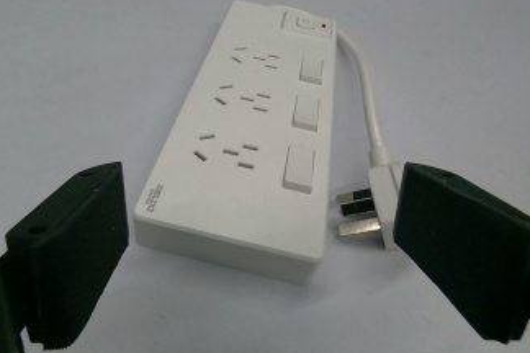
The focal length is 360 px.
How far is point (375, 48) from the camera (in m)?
0.307
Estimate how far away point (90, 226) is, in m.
0.081
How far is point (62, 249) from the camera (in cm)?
7.0
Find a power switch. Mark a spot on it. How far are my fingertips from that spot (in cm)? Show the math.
Where the fingertips would meet: pixel (270, 186), depth: about 11.2 cm
Power switch: pixel (298, 182), depth: about 17.1 cm
Ahead = object depth - fingertip depth = 17.1 - 11.2 = 5.9 cm
Right of the fingertips: about 1.9 cm
Down from the fingertips: about -0.1 cm
Distance = sqrt(ahead^2 + right^2 + down^2) = sqrt(5.9^2 + 1.9^2 + (-0.1)^2) = 6.2 cm
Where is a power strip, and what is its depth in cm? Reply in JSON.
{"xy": [233, 206], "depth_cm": 16.2}
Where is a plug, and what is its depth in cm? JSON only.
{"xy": [380, 211], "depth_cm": 16.2}
